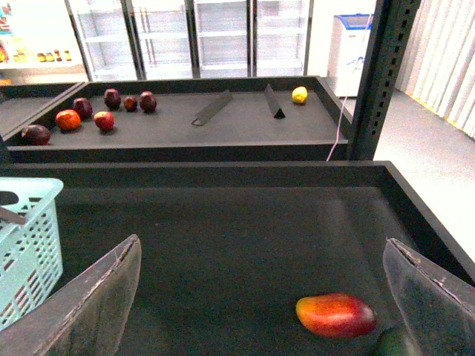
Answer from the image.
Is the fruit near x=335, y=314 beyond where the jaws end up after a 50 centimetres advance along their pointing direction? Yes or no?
no
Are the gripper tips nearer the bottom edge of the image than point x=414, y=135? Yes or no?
Yes.
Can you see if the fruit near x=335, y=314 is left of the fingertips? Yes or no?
no
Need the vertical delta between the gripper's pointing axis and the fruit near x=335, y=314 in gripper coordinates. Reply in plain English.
I'd say 34.2 centimetres down.
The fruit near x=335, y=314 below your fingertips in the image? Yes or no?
Yes.
